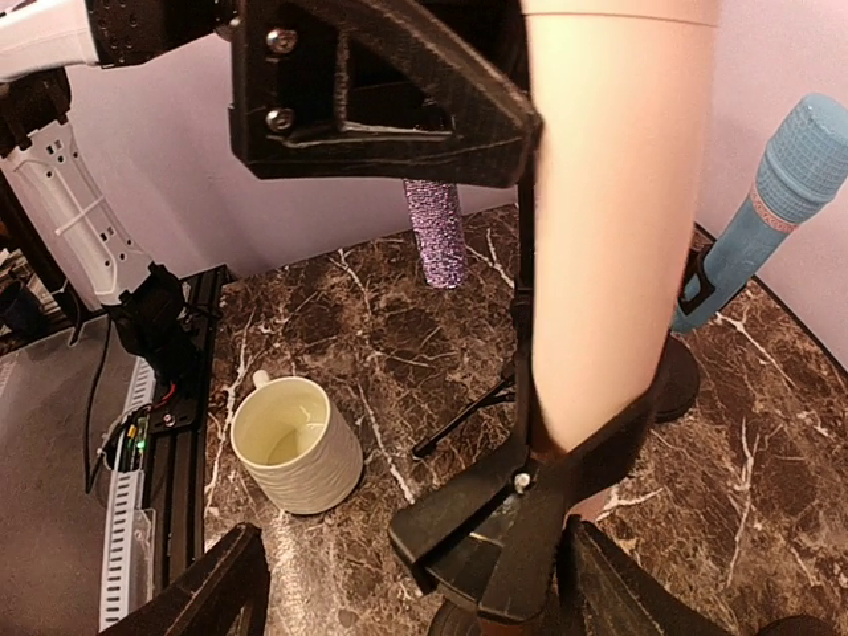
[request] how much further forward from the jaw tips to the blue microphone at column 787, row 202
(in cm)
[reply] 11.4
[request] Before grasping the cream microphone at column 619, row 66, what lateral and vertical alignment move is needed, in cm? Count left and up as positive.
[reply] (-3.3, +9.8)
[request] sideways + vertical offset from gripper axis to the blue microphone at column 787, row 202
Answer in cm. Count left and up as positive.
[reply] (-18.6, +6.8)
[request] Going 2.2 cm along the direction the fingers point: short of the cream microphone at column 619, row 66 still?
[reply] no
